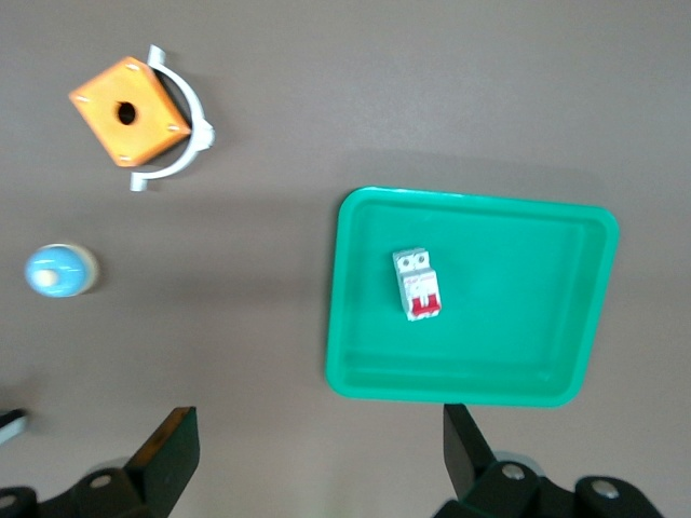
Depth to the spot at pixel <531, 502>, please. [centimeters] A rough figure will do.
The camera is 9cm from the spot at pixel <531, 502>.
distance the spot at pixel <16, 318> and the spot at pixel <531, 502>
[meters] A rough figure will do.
The distance is about 0.61m.
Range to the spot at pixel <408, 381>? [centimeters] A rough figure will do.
It's about 54cm away.
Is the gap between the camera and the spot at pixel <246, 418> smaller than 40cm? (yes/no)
No
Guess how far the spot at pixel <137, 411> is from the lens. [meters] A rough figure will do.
Close to 0.54m.
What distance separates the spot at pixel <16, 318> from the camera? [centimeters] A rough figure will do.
51cm from the camera.
